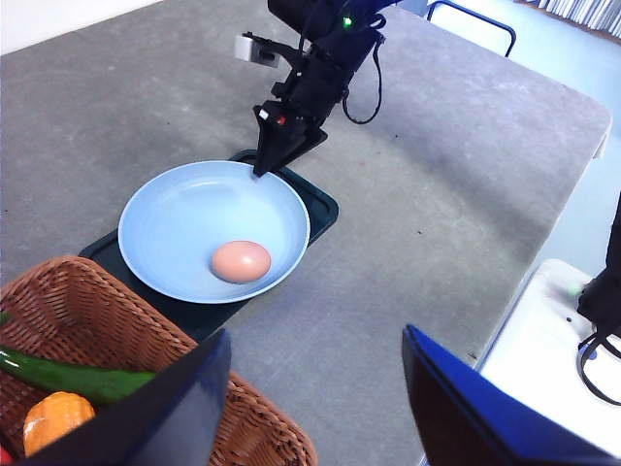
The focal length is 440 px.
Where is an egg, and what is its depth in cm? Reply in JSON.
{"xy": [240, 261], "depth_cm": 45.8}
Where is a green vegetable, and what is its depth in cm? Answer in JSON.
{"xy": [100, 385], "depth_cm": 35.2}
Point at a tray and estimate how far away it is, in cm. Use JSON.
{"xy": [199, 320], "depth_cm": 44.1}
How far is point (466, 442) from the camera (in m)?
0.084
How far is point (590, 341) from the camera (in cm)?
48.4
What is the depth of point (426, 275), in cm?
51.8
